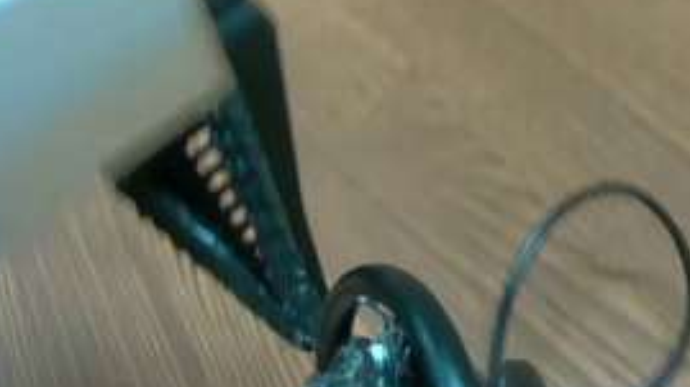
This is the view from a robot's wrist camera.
What's the additional depth of the surface at (298, 11) compared with the surface at (44, 367) (cm)? -> ~16.7 cm
Roughly how far is the surface at (421, 365) from the surface at (537, 201) in the actual scene (cm)? -> ~37.2 cm
Compute the depth of the surface at (152, 16) in camera coordinates. I need it in cm. -> ~8.8 cm
Camera-to-surface at (537, 201) range (cm)? -> ~45.0 cm
camera to the surface at (203, 231) distance pls
I need it in cm. -> ~20.6 cm
